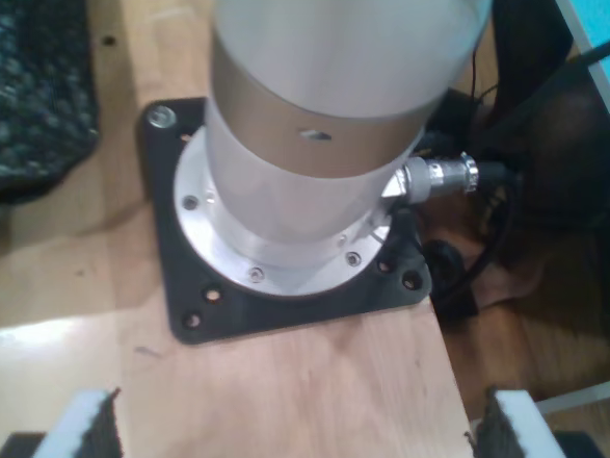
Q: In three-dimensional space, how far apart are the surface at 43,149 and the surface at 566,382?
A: About 117.8 cm, straight-line.
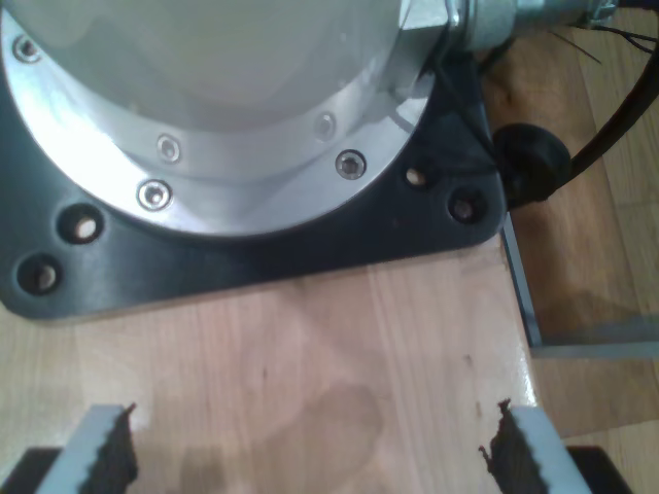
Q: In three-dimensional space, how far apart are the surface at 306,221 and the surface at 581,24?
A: About 8.5 cm, straight-line.
